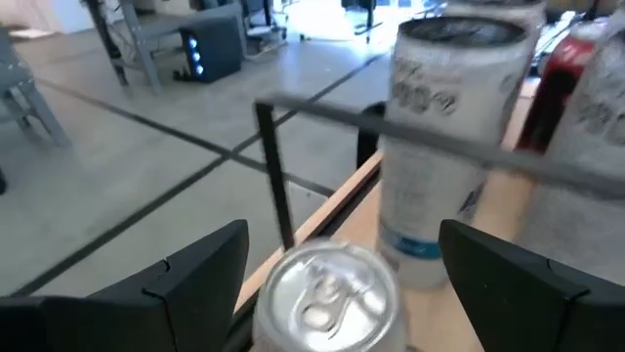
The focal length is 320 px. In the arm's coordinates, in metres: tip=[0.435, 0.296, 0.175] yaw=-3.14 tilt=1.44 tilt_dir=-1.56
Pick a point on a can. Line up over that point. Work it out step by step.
Can: at (327, 299)
Going straight down, the gripper lands at: (346, 292)
Gap right in the picture ≈ -0.007 m
Gap up in the picture ≈ -0.002 m
Picture right, in the arm's axes = (cos(yaw), sin(yaw)) = (cos(-3.14), sin(-3.14)) = (-1.000, -0.002)
Picture up, in the arm's axes = (-sin(yaw), cos(yaw)) = (0.002, -1.000)
Move = gap right · picture right + gap up · picture up = -0.007 · (-1.000, -0.002) + (-0.002) · (0.002, -1.000) = (0.007, 0.002) m
New position = tip + move = (0.435, 0.296) + (0.007, 0.002) = (0.442, 0.298) m
Distance to move = √(0.007² + 0.002²) = 0.007 m
Lined up before the move (within 0.02 m)? 0.007 < 0.02, so yes
